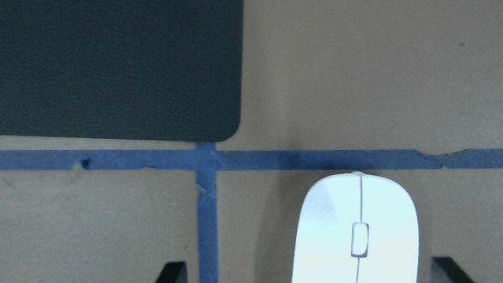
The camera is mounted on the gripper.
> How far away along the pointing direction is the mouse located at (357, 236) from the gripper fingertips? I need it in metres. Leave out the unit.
0.022
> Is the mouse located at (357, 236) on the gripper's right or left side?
right
